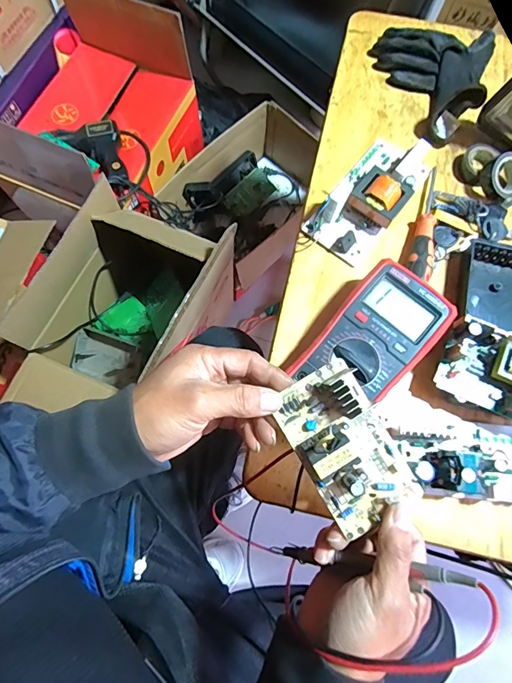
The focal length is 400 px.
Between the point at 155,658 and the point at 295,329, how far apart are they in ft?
1.042

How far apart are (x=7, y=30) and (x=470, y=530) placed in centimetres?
112.2

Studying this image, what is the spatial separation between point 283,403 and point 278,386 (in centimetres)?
1.4

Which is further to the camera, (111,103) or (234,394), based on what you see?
(111,103)

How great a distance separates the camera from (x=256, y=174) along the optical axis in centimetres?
104.0

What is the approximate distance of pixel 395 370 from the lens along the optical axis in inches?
14.70

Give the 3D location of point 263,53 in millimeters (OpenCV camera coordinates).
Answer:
(19, -789, 1099)

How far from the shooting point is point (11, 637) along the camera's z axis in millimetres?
241

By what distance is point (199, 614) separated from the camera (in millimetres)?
459

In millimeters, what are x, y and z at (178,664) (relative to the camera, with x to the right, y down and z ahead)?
(-66, 275, 341)

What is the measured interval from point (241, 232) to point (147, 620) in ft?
2.748

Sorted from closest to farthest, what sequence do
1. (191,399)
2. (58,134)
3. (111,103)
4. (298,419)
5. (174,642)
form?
(191,399)
(298,419)
(174,642)
(58,134)
(111,103)

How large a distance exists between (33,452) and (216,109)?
1172 mm

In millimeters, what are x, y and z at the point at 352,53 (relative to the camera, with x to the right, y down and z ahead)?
(131, -391, 545)

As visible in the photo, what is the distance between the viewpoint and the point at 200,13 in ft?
3.313

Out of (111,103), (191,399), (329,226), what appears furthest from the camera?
(111,103)

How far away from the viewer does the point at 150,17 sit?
0.768 m

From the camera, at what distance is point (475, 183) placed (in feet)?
1.566

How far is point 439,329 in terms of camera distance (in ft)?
1.245

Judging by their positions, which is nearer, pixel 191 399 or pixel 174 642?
pixel 191 399

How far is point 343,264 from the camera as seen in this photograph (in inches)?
17.84

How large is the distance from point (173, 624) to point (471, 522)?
301 mm

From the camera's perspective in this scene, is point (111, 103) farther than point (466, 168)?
Yes
